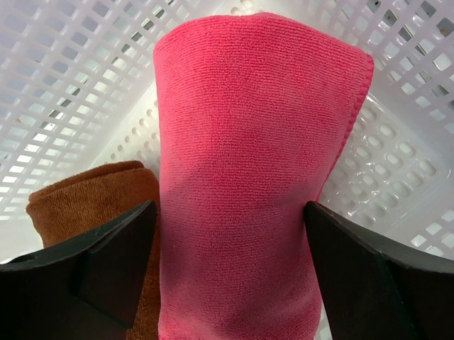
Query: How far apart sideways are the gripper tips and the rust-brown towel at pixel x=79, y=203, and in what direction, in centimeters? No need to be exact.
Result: 9 centimeters left
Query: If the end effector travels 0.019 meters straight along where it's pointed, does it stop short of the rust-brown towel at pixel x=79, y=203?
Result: No
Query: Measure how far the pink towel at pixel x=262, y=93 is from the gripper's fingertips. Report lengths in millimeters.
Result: Roughly 63 millimeters
